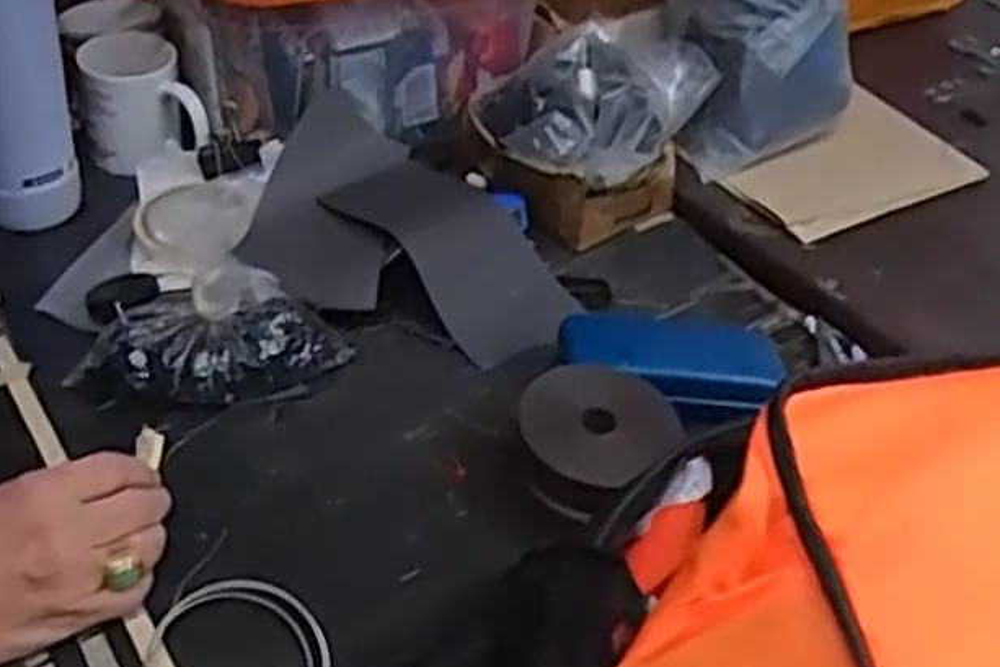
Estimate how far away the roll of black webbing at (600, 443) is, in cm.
66.1
